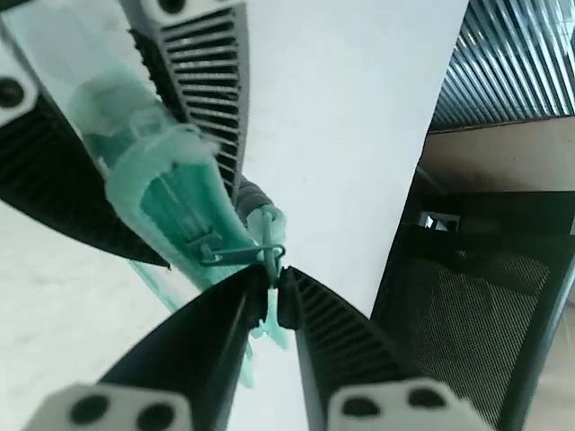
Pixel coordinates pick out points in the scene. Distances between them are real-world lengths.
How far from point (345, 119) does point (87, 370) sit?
0.329 meters

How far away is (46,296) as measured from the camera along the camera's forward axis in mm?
270

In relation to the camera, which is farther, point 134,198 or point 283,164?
point 283,164

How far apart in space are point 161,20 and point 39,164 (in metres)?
0.048

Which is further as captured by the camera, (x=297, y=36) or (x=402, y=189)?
(x=402, y=189)

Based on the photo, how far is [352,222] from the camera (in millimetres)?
476

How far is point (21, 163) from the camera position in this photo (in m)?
0.100

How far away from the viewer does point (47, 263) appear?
0.266m

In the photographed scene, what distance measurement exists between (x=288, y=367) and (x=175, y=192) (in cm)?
37.3

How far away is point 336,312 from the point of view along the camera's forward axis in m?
0.111

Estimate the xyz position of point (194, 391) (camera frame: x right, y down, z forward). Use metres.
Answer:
(-0.019, 0.034, 0.078)

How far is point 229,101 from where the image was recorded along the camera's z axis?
0.359ft

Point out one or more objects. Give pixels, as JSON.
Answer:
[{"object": "black mesh chair", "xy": [458, 314]}, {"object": "green see-through pouch", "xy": [136, 153]}]

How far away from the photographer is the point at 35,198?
0.339 feet

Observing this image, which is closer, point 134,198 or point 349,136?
point 134,198

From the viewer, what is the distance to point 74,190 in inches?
4.32

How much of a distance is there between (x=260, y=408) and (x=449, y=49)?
50.8 cm

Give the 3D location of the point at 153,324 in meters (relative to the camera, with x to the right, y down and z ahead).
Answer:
(-0.114, 0.088, 0.327)
